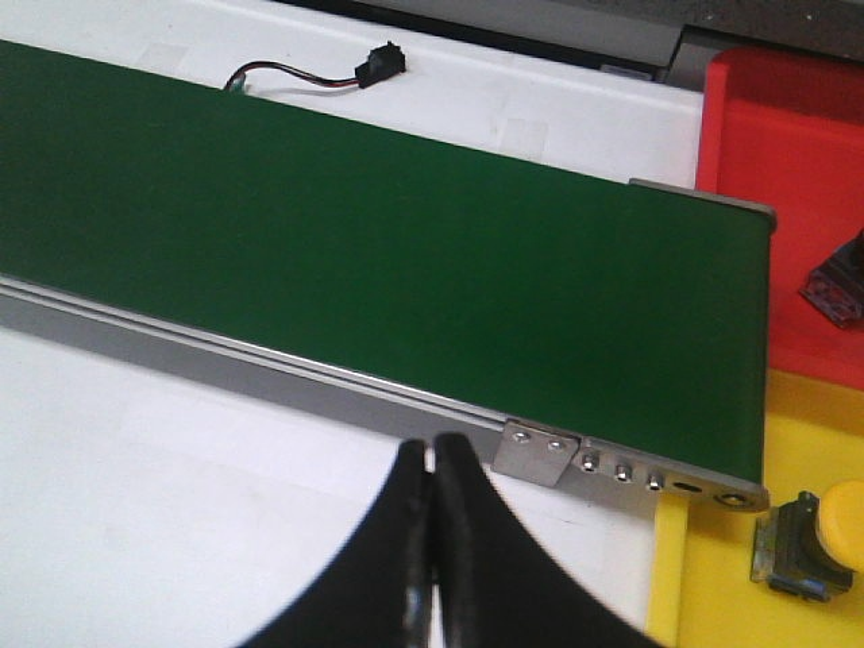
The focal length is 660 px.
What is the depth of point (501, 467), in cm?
34.2
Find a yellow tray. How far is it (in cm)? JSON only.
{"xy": [706, 604], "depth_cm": 31.9}
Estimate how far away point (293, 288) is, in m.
0.324
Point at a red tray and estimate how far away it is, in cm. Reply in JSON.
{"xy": [780, 145], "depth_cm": 47.2}
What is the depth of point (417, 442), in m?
0.109
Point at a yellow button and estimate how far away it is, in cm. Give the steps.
Position in the image: (841, 505)
Opposite edges: (841, 482), (841, 563)
Size in the image = 563 - 482 = 81 px
Actual size: about 3.2 cm
Depth = focal length * actual size / size in the image = 660 * 3.2 / 81 = 26.1 cm
